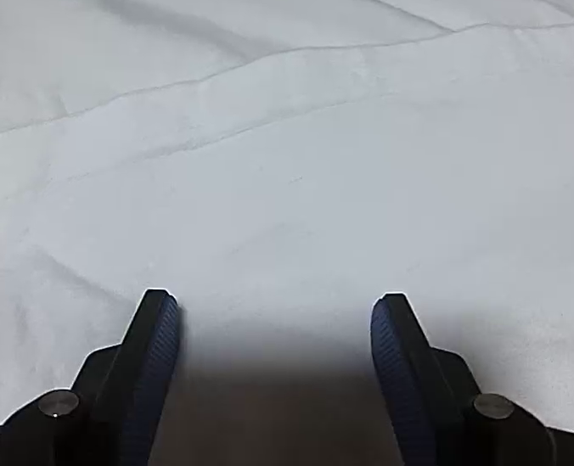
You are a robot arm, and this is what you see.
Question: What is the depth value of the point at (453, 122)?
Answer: 152 mm

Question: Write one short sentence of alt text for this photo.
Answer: Two black gripper fingers reach over a lightly creased white cloth.

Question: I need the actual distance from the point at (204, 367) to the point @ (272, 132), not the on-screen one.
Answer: 69 mm

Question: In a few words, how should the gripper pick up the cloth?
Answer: Pinch a raised fold gently

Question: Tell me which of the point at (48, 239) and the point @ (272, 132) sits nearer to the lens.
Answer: the point at (48, 239)

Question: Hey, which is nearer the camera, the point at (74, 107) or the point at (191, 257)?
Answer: the point at (191, 257)

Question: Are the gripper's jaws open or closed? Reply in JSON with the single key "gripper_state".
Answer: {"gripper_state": "open"}

